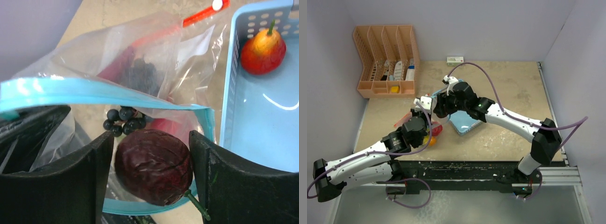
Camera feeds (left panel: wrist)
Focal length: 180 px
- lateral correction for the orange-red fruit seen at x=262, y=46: Right.
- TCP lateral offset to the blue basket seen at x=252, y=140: Right by 15.8 cm.
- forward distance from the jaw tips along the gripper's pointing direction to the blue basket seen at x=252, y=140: 6.6 cm.
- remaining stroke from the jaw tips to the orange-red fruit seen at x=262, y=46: 12.8 cm.
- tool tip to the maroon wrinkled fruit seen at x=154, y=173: 4.1 cm.
